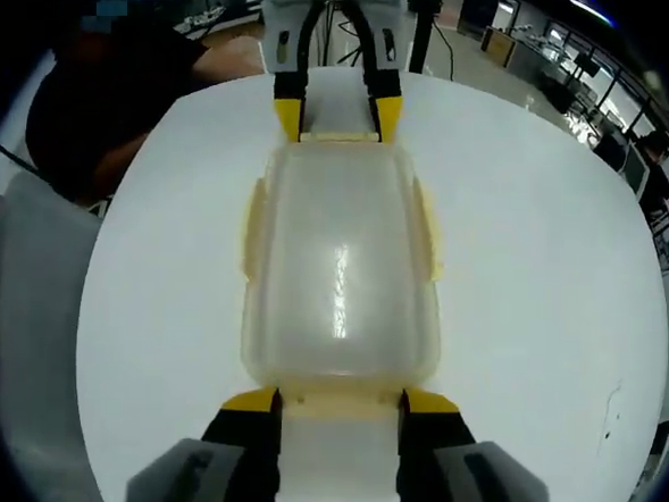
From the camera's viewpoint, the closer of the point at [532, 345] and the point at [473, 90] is the point at [532, 345].
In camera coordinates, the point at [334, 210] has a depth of 6 inches.
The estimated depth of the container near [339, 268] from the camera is 5 inches.
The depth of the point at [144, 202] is 7 inches.
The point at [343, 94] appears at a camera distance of 9 inches.
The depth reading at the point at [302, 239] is 5 inches.
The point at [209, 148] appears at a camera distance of 8 inches.
